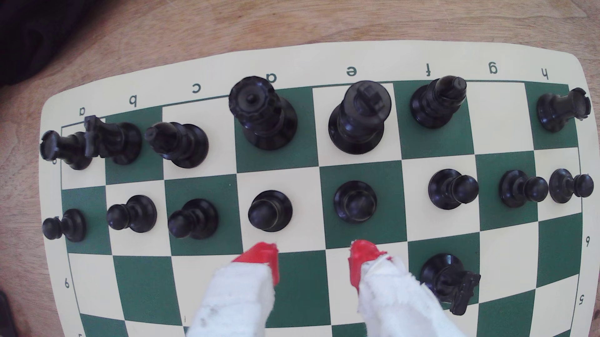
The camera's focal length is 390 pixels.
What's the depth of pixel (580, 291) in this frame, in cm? 16.7 cm
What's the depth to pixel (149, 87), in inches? 7.0 in
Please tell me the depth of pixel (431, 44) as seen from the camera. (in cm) 17.4 cm
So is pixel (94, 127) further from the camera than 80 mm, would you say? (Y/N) Y
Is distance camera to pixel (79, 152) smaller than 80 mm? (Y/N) N
